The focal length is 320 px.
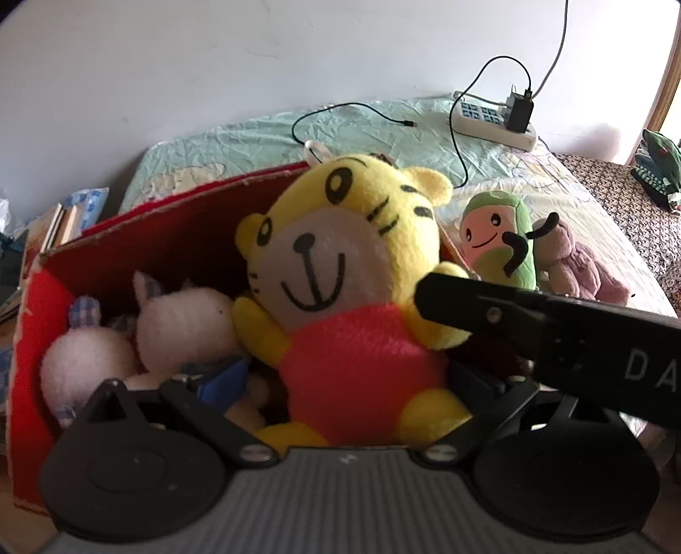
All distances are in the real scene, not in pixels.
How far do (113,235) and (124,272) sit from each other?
39 millimetres

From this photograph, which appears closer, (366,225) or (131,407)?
(131,407)

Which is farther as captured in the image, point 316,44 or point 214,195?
point 316,44

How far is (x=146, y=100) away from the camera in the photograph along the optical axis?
1.366 ft

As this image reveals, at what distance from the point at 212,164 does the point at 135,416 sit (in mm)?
460

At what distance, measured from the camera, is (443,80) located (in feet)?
1.813

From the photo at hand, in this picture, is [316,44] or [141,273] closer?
[141,273]

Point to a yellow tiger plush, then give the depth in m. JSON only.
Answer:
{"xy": [341, 264], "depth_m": 0.144}

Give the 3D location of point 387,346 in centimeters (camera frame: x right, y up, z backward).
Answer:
(1.5, -2.5, -13.0)

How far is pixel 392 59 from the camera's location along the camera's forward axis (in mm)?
496

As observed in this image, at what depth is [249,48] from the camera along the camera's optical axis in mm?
415

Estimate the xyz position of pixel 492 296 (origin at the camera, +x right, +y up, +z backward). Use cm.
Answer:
(4.3, -0.4, -8.9)

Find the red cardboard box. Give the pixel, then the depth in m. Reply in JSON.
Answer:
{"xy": [128, 243], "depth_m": 0.194}

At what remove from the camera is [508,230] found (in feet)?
0.841

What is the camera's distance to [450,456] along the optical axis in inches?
2.33

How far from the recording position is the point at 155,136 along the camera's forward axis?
1.580ft

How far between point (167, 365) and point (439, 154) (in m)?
0.454

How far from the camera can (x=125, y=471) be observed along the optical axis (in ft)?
0.143

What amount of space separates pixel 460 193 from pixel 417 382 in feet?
1.071
